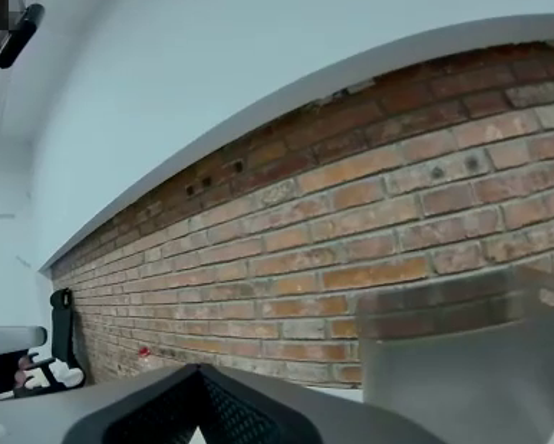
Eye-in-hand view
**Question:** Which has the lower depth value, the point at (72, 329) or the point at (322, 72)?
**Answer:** the point at (322, 72)

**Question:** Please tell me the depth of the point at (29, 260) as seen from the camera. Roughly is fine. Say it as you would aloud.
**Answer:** one hundred thirty-four centimetres

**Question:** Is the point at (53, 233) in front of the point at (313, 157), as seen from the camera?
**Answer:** no

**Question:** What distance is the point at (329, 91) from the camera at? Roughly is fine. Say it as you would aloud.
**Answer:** forty-nine centimetres

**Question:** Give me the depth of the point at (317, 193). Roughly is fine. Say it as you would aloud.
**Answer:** fifty-four centimetres

